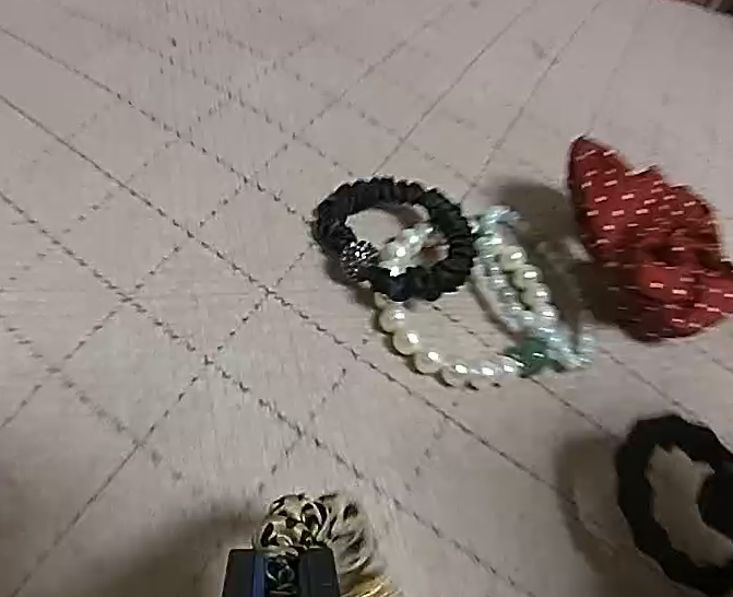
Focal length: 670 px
Q: What's nearer the camera in this picture, point (167, 140) or point (708, 15)?
A: Point (167, 140)
Q: How far is point (310, 207) from where the picture was taken?
A: Approximately 0.242 m
Q: Say the depth of point (315, 330).
A: Approximately 0.209 m
Q: Give me the direct distance from point (708, 15) to point (609, 63).
A: Approximately 0.272 m
Q: Who is nearer to the camera, point (624, 234) or point (609, 63)?
A: Point (624, 234)
